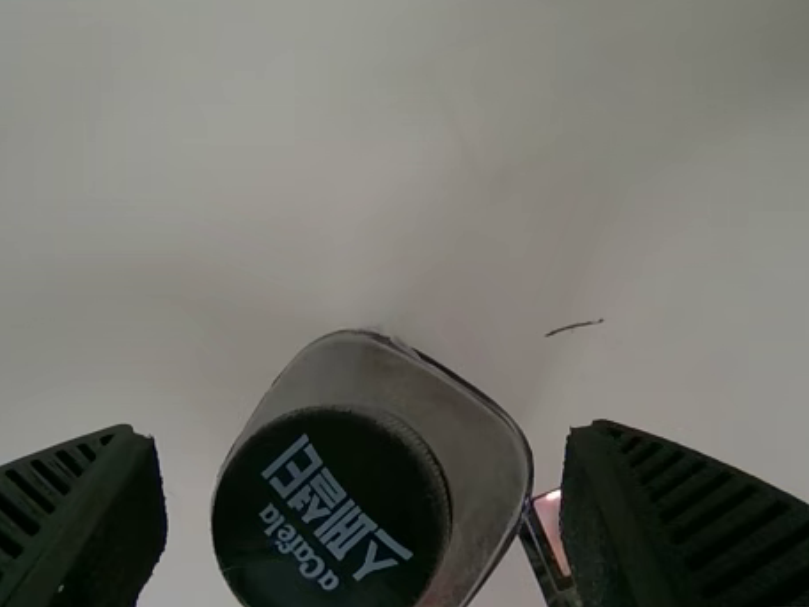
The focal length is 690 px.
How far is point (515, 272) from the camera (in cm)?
27.3
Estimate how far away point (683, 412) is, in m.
0.265
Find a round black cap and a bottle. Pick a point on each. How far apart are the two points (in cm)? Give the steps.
Round black cap: at (330, 515), depth ~ 11.0 cm
Bottle: at (375, 488), depth ~ 11.0 cm
Difference across the image ~ 0.8 cm
Depth difference = 11.0 - 11.0 = 0.0 cm
Straight-line distance = sqrt(difference across the image**2 + depth difference**2) = sqrt(0.8**2 + 0.0**2) = 0.8 cm
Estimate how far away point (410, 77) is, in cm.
27.9
